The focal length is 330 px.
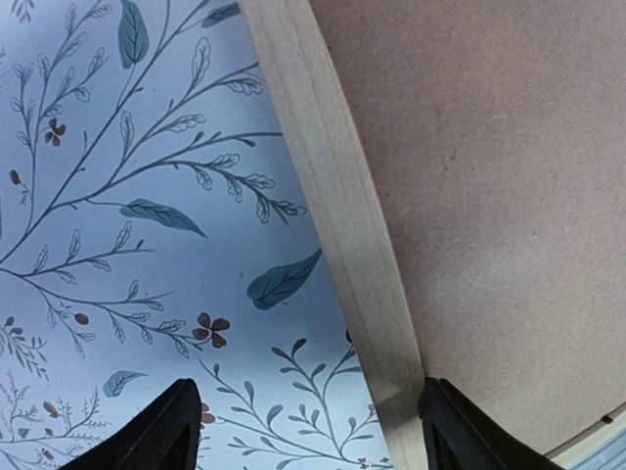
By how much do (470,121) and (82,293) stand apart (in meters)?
0.159

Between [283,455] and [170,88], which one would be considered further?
[283,455]

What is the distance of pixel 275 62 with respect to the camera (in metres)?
0.078

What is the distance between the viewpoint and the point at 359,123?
0.091 meters

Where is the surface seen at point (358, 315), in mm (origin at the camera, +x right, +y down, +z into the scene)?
(13, 24, 90)

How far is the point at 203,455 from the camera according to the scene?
5.15 inches

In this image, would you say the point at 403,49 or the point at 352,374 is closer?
the point at 403,49

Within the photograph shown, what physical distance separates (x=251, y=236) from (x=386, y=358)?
5.9 cm

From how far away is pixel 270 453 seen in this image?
5.09 inches

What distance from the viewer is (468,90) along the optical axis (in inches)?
3.48

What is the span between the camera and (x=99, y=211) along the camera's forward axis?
0.362 feet

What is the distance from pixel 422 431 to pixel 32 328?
0.179m

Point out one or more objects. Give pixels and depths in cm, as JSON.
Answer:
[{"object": "board", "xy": [489, 195], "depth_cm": 9.4}]

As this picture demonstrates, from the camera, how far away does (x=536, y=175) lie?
0.303 feet

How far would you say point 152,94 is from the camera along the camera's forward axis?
0.103m

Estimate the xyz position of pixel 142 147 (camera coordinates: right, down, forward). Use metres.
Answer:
(-0.060, -0.030, 0.106)

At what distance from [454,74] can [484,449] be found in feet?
0.330

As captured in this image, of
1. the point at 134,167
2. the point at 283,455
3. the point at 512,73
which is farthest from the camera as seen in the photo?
the point at 283,455
